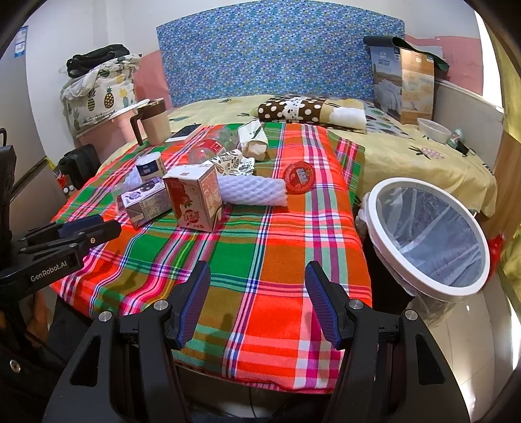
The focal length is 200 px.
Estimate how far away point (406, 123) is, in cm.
86.4
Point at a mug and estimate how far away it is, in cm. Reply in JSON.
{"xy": [152, 115], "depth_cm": 45.1}
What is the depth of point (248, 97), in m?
1.277
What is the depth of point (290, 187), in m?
0.269
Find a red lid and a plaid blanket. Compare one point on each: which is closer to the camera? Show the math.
Red lid: pixel (299, 175), depth ≈ 26.2 cm
Plaid blanket: pixel (259, 334), depth ≈ 13.3 cm
Depths: 13.3 < 26.2
Closer to the camera: plaid blanket
